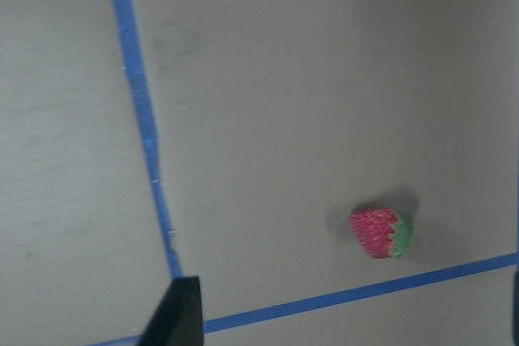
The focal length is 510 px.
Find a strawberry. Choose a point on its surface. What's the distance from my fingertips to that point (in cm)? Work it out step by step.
Where the fingertips would meet: at (354, 286), depth ≈ 16.0 cm
Strawberry: at (383, 229), depth ≈ 31.8 cm
Ahead = object depth - fingertip depth = 31.8 - 16.0 = 15.8 cm
Right of the fingertips ≈ 3.0 cm
Down from the fingertips ≈ 2.2 cm
Straight-line distance = sqrt(ahead^2 + right^2 + down^2) = sqrt(15.8^2 + 3.0^2 + 2.2^2) = 16.2 cm
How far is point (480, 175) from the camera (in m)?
0.344
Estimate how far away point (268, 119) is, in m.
0.308
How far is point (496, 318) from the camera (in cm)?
38.0
